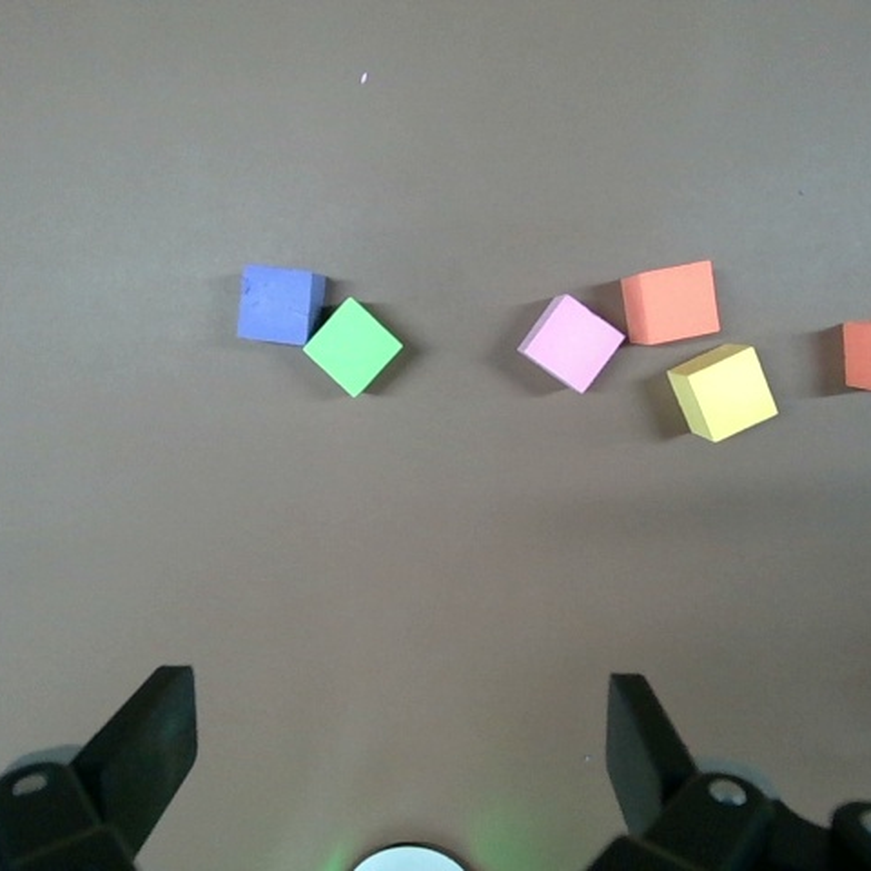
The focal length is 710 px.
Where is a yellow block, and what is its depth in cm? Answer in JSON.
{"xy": [721, 389], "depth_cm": 59.6}
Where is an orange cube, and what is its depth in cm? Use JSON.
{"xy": [668, 300], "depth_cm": 58.4}
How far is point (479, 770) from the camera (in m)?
0.718
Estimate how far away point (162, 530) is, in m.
0.679
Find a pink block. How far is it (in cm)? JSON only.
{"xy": [572, 343], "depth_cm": 59.1}
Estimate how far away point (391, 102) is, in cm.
61.7
